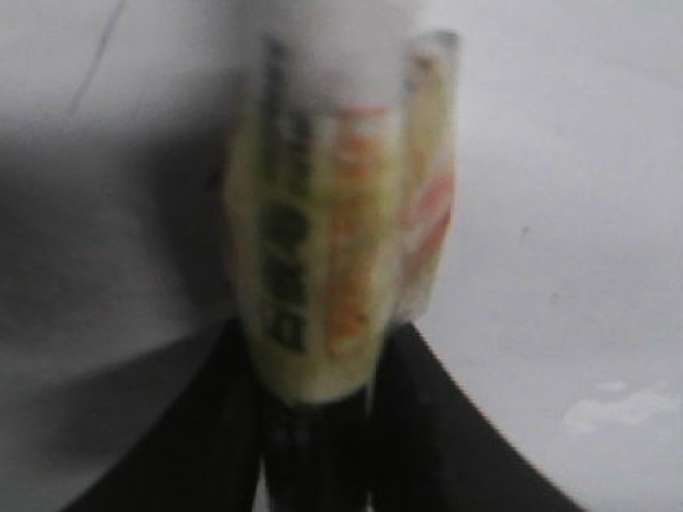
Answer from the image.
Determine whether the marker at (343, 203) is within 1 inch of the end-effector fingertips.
no
